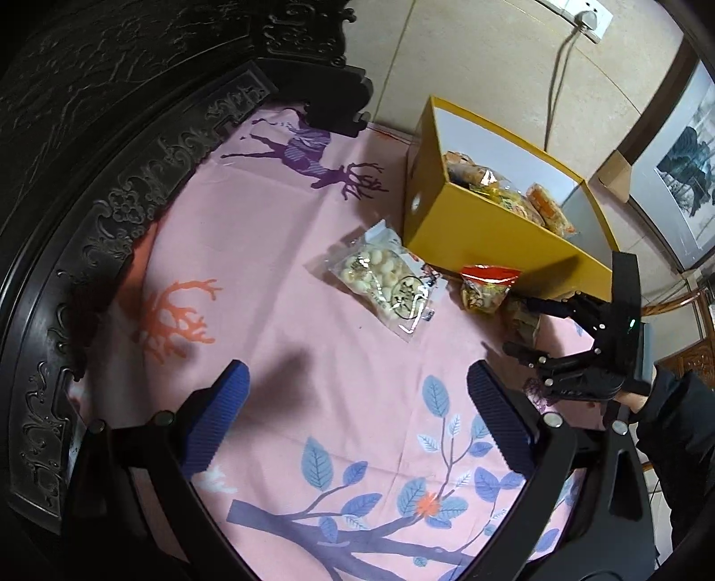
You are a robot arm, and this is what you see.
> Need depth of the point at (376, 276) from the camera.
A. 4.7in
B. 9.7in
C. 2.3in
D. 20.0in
B.
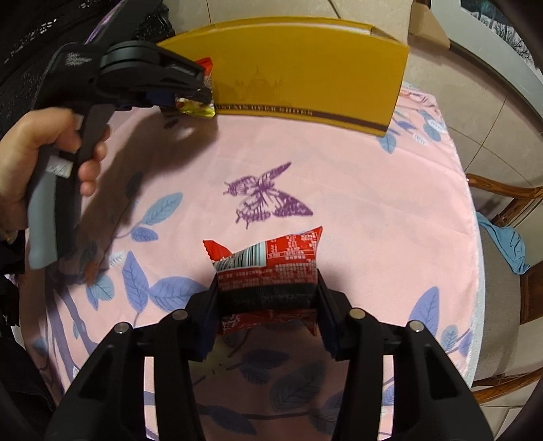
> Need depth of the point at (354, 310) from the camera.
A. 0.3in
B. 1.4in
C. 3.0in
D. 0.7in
C.
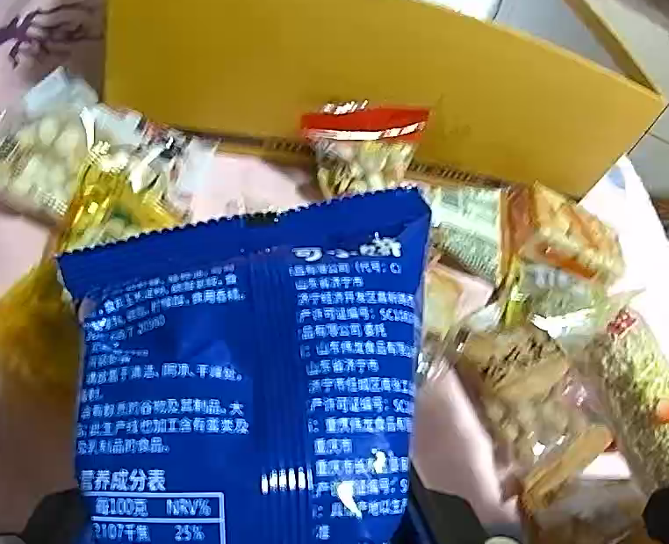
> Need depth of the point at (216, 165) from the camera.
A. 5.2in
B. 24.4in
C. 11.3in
C.
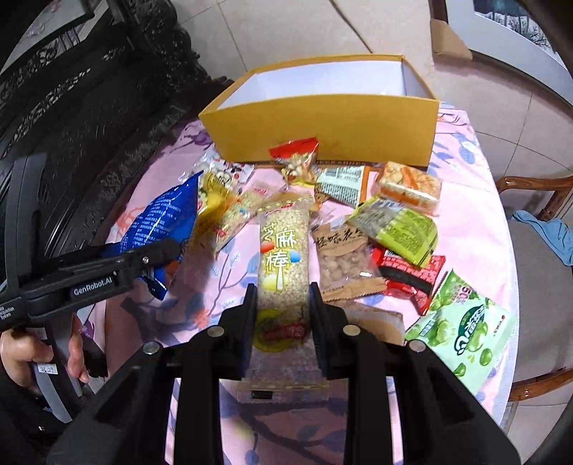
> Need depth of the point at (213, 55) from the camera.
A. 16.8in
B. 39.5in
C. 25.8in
A.
